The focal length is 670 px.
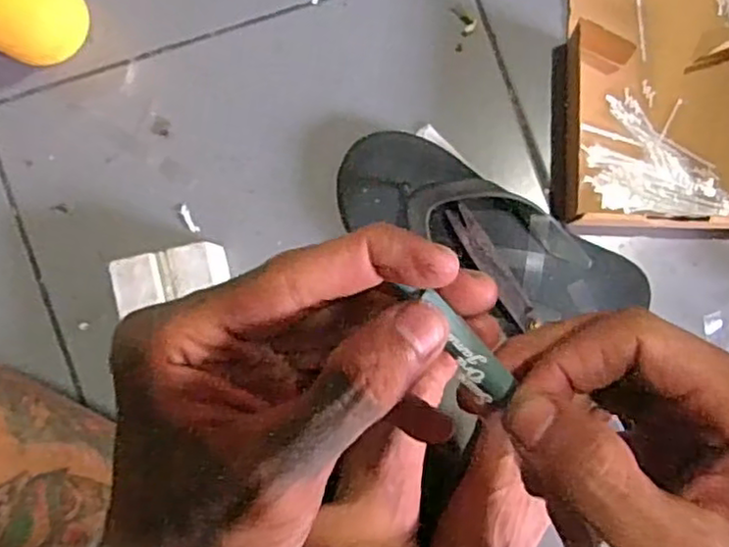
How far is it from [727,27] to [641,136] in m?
0.122

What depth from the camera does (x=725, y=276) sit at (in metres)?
0.519

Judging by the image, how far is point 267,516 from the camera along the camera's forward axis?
179mm

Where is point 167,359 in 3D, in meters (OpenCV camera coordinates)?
(-0.052, 0.024, 0.195)

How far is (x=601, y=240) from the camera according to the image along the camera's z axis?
0.543 m

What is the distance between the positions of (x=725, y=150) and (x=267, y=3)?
15.88 inches

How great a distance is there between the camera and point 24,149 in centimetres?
57.8

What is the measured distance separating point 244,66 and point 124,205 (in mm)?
147

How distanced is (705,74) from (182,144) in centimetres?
43.8

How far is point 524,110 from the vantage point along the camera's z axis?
55.0cm

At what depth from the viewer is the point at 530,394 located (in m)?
0.192

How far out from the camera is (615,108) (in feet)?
1.756

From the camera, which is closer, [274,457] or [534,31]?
[274,457]

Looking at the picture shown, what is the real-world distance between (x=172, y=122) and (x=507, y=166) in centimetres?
27.4

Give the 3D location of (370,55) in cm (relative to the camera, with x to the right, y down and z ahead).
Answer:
(0.9, -18.1, 56.0)

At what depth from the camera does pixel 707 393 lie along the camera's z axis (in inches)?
6.89

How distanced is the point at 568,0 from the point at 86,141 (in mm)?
409

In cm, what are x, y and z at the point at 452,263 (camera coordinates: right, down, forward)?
(2.6, -0.3, 18.9)

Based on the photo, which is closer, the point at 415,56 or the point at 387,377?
the point at 387,377

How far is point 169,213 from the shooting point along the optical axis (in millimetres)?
568

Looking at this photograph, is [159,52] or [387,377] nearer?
[387,377]
